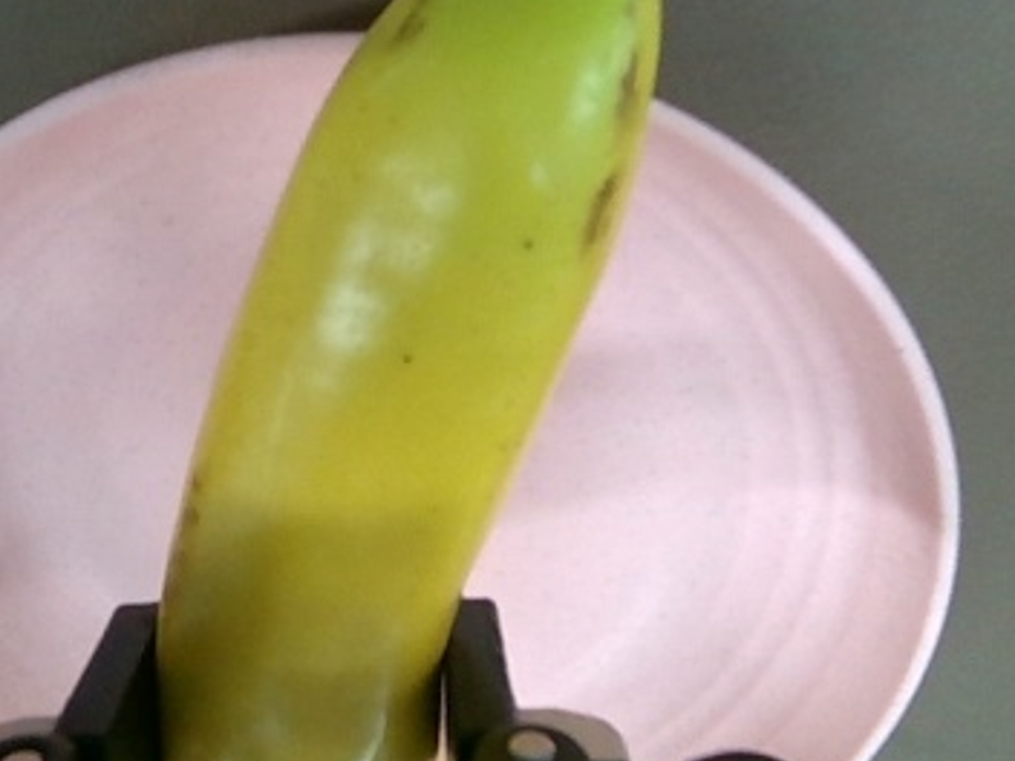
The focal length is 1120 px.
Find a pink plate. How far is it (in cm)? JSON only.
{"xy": [725, 549], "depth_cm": 20.2}
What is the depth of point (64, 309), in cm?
18.7
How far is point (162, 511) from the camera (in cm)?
20.7
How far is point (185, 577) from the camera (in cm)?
13.5
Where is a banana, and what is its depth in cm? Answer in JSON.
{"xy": [431, 263], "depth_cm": 11.4}
